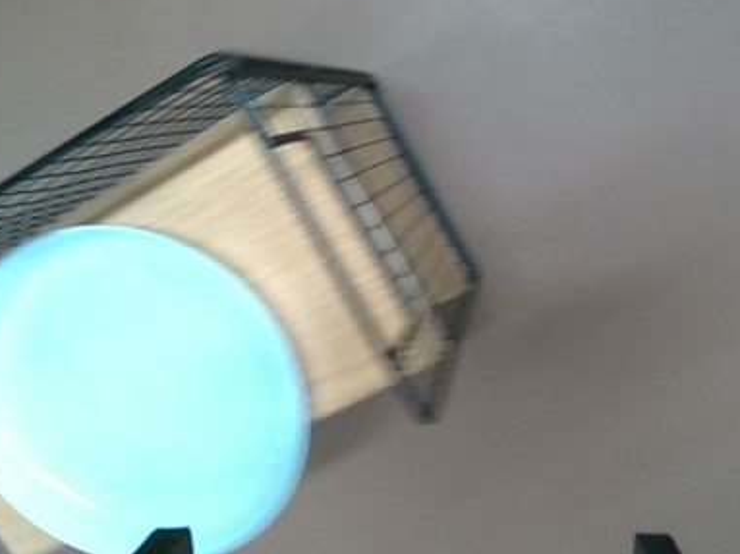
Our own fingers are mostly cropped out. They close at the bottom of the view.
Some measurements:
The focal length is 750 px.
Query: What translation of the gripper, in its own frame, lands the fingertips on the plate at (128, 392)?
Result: Left 16.5 centimetres; down 2.5 centimetres; forward 22.4 centimetres.
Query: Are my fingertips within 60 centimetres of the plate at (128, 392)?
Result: Yes.
